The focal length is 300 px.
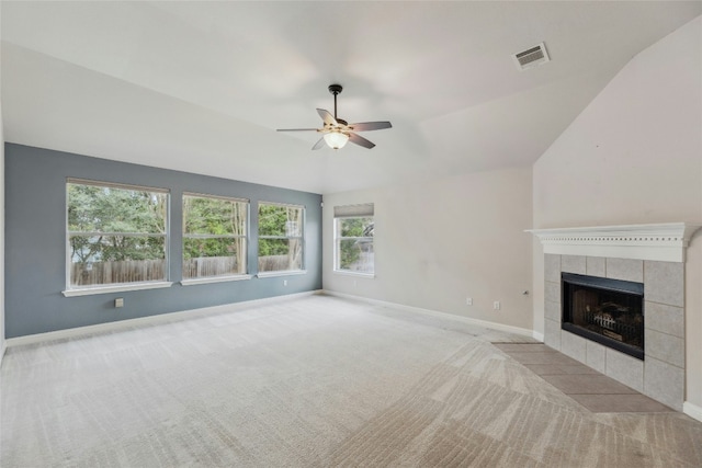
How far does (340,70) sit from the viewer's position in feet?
9.38

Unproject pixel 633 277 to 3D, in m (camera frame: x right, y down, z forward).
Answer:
(2.71, 0.42, 2.91)

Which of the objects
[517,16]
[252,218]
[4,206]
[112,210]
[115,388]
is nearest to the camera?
[517,16]

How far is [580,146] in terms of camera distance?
3498 mm

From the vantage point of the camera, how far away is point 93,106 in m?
3.43

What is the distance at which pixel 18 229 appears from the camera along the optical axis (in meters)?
3.86

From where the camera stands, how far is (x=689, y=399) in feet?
7.89

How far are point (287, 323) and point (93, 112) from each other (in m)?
3.71

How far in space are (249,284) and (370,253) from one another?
101 inches

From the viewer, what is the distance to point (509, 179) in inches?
179

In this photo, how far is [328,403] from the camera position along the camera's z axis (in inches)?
100

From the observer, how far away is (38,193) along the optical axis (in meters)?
4.00

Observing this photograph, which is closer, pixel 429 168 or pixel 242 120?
pixel 242 120

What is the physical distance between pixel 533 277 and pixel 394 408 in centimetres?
303

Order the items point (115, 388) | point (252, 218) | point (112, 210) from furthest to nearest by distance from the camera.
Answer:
point (252, 218) → point (112, 210) → point (115, 388)

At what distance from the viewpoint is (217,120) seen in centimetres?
406

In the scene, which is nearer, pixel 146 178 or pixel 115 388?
pixel 115 388

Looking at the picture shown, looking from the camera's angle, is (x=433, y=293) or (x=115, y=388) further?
(x=433, y=293)

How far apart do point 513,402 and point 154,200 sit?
18.4ft

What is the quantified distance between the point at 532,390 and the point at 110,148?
588 cm

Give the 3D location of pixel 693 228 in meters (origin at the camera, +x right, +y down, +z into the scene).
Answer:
(2.71, -0.04, 2.40)

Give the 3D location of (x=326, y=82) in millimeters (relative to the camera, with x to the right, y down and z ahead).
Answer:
(-250, -1534, 3074)

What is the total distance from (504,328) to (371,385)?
267 cm
